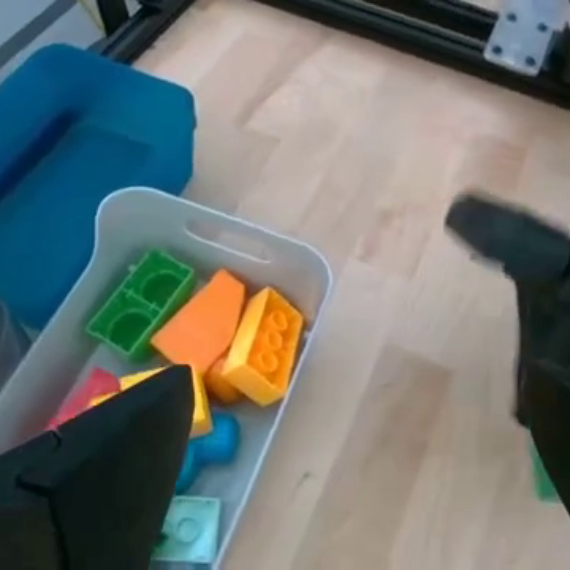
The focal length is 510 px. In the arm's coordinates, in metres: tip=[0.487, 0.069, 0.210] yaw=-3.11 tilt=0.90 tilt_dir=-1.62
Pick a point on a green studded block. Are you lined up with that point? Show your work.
Green studded block: at (141, 300)
Going straight down, the gripper lands at: (291, 518)
Error right in the picture ≈ -0.093 m
Error up in the picture ≈ 0.112 m
Picture right, in the arm's axes = (cos(yaw), sin(yaw)) = (cos(-3.11), sin(-3.11)) = (-1.000, -0.032)
Picture up, in the arm's axes = (-sin(yaw), cos(yaw)) = (0.032, -1.000)
Move = error right × picture right + error up × picture up = -0.093 × (-1.000, -0.032) + 0.112 × (0.032, -1.000) = (0.097, -0.109) m
New position = tip + move = (0.487, 0.069) + (0.097, -0.109) = (0.584, -0.040) m
Distance to move = √(0.097² + (-0.109)²) = 0.146 m
Lined up (within 0.02 m)? 0.146 ≥ 0.02, so no
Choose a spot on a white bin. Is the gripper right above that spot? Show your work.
White bin: at (271, 254)
Going straight down, the gripper lands at: (291, 518)
Error right in the picture ≈ -0.018 m
Error up in the picture ≈ 0.129 m
Picture right, in the arm's axes = (cos(yaw), sin(yaw)) = (cos(-3.11), sin(-3.11)) = (-1.000, -0.032)
Picture up, in the arm's axes = (-sin(yaw), cos(yaw)) = (0.032, -1.000)
Move = error right × picture right + error up × picture up = -0.018 × (-1.000, -0.032) + 0.129 × (0.032, -1.000) = (0.022, -0.128) m
New position = tip + move = (0.487, 0.069) + (0.022, -0.128) = (0.509, -0.059) m
Distance to move = √(0.022² + (-0.128)²) = 0.130 m
Lined up (within 0.02 m)? 0.130 ≥ 0.02, so no
